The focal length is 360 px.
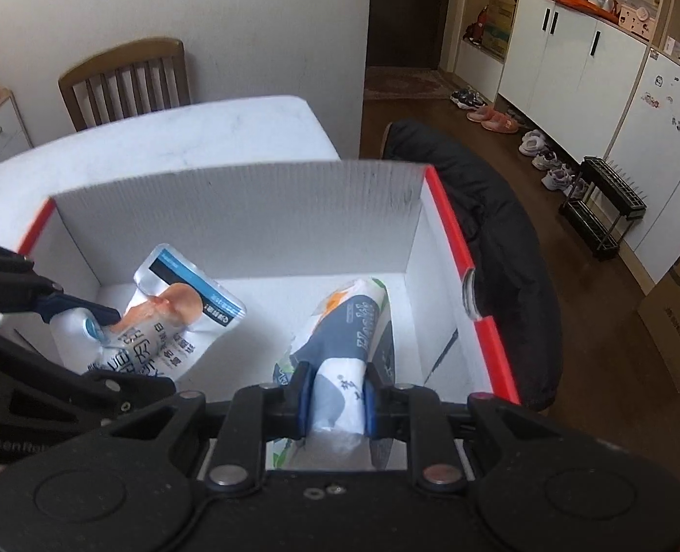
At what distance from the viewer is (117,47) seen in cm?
82.8

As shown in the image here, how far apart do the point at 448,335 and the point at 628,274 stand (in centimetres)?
169.7

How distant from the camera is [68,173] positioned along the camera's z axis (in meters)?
0.389

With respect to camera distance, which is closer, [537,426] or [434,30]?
[537,426]

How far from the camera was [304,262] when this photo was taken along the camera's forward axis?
0.281 m

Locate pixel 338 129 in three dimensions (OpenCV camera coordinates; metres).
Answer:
(-0.007, -0.543, 1.273)

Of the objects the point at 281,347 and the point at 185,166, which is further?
the point at 185,166

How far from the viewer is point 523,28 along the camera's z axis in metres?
1.439

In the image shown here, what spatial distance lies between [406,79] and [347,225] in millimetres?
2666

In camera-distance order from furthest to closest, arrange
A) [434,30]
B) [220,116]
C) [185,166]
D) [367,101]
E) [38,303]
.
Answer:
1. [434,30]
2. [367,101]
3. [220,116]
4. [185,166]
5. [38,303]

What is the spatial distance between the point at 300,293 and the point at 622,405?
1272 millimetres

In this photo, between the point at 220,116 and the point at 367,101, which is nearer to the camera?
the point at 220,116

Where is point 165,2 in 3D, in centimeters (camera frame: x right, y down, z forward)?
(-52.1, -83.2, 77.0)

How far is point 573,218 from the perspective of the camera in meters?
1.511

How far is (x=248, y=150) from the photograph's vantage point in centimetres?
41.0

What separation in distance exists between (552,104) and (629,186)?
1.989ft

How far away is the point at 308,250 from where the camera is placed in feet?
0.893

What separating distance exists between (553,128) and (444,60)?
4.873 feet

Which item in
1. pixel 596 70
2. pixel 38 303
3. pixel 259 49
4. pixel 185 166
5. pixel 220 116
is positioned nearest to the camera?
pixel 38 303

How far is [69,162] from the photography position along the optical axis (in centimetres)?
40.9

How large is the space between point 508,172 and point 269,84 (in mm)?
1334

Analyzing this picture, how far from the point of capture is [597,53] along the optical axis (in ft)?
3.455

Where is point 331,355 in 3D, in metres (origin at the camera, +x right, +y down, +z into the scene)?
(-0.003, 0.026, 0.117)
